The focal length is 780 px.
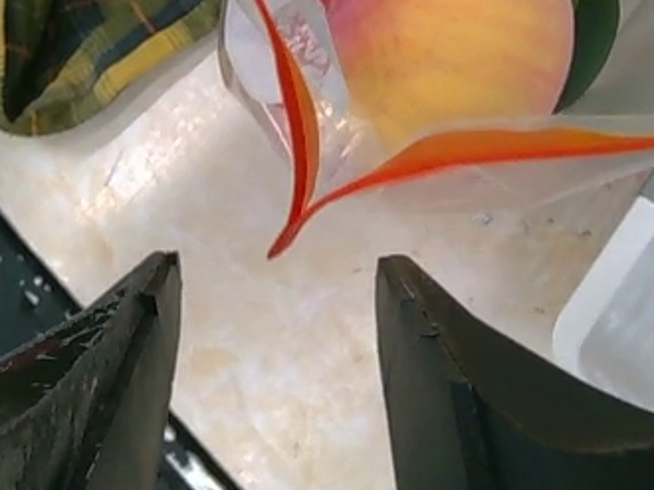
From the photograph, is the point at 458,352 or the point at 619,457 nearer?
the point at 619,457

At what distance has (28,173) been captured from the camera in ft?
1.293

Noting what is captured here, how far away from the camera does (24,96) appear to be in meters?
0.374

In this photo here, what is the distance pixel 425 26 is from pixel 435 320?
93 millimetres

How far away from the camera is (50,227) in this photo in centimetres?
39.0

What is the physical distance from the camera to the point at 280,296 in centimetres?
36.4

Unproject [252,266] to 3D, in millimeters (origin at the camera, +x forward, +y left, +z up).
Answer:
(367, 35, -10)

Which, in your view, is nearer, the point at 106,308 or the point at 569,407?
the point at 569,407

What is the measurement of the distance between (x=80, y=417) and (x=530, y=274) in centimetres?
28.4

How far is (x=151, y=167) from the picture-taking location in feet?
1.249

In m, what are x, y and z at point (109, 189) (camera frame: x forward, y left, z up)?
(0.384, 0.109, 0.028)

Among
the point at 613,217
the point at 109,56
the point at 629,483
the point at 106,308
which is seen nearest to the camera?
the point at 629,483

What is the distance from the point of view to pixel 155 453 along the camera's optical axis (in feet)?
0.417

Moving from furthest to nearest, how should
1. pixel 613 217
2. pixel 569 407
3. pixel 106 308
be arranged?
pixel 613 217 > pixel 106 308 > pixel 569 407

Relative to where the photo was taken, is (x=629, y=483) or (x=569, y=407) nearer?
(x=629, y=483)

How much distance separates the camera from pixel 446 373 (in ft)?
0.306

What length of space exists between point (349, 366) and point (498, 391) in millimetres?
271

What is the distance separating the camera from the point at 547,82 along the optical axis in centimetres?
19.0

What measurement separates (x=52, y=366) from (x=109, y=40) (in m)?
0.315

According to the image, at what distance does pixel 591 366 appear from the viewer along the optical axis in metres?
0.334

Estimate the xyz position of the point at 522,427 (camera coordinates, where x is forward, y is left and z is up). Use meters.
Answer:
(0.072, -0.017, -0.016)

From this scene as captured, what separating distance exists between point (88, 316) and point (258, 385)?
25.6 centimetres
